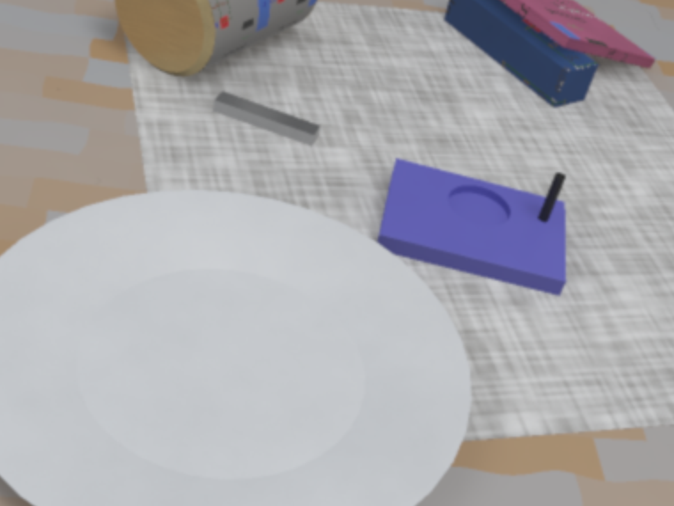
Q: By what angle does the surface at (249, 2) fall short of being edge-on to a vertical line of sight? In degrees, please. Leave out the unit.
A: 20
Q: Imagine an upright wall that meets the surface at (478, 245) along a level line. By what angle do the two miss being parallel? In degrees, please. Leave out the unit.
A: 90
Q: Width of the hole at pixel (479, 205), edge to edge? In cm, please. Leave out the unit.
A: 3.6
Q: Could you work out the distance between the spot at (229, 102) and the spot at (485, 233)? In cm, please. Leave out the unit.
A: 16.9
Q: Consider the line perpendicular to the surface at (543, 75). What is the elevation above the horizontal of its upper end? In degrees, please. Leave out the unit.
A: 0
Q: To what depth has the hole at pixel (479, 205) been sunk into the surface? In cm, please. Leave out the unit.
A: 0.5
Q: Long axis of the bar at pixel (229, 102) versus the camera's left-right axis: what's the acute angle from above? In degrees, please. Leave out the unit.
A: 18
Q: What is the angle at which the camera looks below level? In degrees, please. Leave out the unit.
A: 39
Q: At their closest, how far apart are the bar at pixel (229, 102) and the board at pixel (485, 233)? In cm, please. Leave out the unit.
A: 4.8
